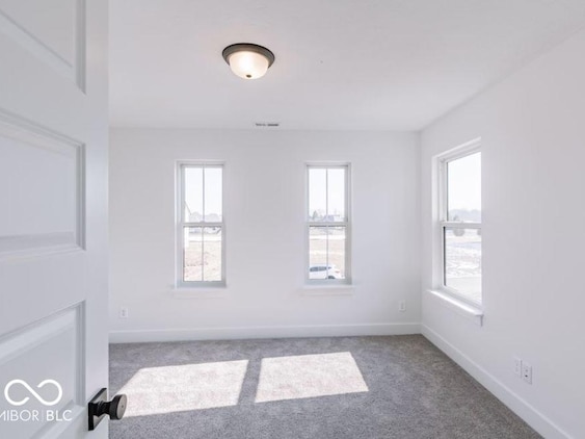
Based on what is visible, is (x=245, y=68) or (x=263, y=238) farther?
(x=263, y=238)

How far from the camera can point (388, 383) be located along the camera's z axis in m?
2.75

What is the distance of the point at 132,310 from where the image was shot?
382 centimetres

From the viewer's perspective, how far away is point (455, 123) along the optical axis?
10.2ft

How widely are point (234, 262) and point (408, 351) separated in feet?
7.05

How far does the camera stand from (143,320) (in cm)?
382

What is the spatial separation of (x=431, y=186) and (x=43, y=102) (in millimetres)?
3626

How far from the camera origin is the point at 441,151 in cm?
341

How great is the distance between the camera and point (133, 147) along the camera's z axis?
382 cm

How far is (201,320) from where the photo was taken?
3849 millimetres

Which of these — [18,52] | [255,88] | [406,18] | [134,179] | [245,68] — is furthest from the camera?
[134,179]

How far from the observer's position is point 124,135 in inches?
150

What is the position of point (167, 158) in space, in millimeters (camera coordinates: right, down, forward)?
(-1429, -700, 3844)

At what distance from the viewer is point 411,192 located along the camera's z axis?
12.9 ft

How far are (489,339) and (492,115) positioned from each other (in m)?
1.80

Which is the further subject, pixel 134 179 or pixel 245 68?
pixel 134 179

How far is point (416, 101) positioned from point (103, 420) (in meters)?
3.05

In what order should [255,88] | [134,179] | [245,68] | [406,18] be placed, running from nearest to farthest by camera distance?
[406,18]
[245,68]
[255,88]
[134,179]

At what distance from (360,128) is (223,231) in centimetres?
201

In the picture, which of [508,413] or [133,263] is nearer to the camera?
[508,413]

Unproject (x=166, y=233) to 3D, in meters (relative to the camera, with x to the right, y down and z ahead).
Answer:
(-1.44, 0.16, 3.84)

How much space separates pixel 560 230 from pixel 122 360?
12.6 ft

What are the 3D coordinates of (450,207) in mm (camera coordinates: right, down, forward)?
(1710, -129, 3475)
